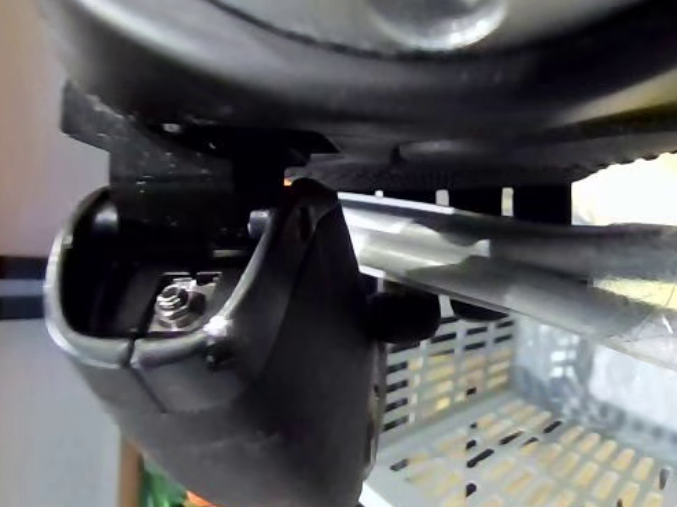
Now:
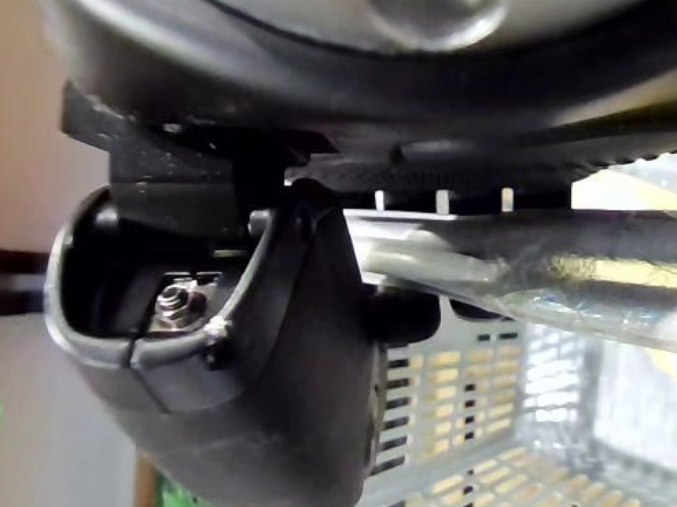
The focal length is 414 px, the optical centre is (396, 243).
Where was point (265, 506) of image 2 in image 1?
on the gripper
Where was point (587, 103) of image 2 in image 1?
on the gripper
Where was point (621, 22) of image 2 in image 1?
on the gripper
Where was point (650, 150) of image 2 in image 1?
on the gripper
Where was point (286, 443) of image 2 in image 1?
on the gripper
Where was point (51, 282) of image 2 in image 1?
on the gripper
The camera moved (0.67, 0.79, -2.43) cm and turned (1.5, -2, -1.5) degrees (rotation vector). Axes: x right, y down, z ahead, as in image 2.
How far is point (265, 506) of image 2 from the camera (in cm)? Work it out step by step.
Same point in image 1: it moves with the camera, so can't triangulate
Depth ≈ 7.8 cm
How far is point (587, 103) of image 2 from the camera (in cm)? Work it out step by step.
Same point in image 1: it moves with the camera, so can't triangulate
Depth ≈ 4.9 cm
